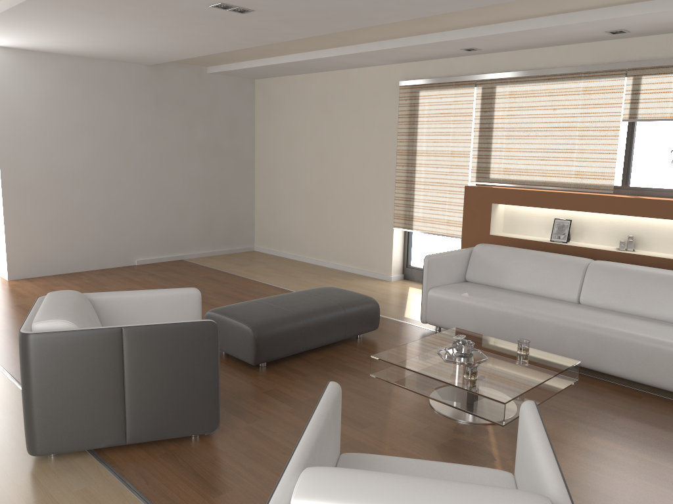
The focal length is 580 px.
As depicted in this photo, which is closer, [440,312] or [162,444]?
[162,444]

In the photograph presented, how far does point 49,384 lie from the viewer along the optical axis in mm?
2718

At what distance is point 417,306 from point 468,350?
2.30 metres

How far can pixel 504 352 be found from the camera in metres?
3.66

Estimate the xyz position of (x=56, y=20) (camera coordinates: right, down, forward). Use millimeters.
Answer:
(-2274, -1889, 4739)

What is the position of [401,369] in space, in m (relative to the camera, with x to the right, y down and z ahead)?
(0.38, 0.68, 3.37)

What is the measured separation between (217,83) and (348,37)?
3.03 metres

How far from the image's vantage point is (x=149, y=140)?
7.43 metres

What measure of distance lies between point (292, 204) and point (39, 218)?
124 inches

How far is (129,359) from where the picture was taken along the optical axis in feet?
9.27

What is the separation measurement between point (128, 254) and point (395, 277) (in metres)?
3.41

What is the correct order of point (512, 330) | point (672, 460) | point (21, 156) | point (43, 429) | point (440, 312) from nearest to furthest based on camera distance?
point (43, 429), point (672, 460), point (512, 330), point (440, 312), point (21, 156)

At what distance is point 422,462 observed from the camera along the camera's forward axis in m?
2.17

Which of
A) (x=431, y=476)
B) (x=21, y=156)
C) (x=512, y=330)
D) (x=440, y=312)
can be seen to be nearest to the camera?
(x=431, y=476)

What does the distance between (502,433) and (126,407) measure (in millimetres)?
1997

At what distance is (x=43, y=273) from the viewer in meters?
6.74

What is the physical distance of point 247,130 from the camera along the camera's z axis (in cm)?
845

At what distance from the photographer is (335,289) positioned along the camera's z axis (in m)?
5.03

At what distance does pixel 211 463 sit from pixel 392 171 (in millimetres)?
4597

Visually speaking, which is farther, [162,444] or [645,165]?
[645,165]

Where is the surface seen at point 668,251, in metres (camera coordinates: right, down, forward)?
(2.81, 0.00, 4.94)

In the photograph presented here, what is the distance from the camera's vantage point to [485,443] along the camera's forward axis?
10.2 feet

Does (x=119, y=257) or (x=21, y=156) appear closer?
(x=21, y=156)
